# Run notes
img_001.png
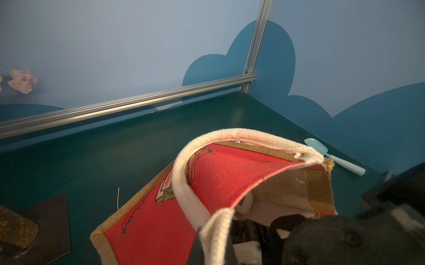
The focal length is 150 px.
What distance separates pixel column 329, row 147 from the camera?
I'd say 627 mm.
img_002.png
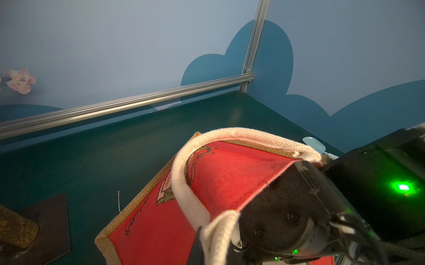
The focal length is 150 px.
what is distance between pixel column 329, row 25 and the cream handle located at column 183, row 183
Approximately 768 mm.
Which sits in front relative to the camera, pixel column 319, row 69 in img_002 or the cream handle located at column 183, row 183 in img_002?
It looks like the cream handle located at column 183, row 183 in img_002 is nearer.
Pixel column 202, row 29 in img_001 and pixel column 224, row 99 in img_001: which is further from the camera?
Pixel column 224, row 99 in img_001 sits farther back.
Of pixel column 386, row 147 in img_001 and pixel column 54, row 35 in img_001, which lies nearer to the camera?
That would be pixel column 54, row 35 in img_001.
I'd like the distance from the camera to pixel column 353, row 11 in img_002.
Estimated at 499 mm.
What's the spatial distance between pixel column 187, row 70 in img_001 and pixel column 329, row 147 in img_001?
Approximately 681 mm.
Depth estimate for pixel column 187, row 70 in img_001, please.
Estimated at 649 mm.
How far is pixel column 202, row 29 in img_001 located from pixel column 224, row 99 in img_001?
About 306 mm.
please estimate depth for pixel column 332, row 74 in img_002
I'd estimate 595 mm.
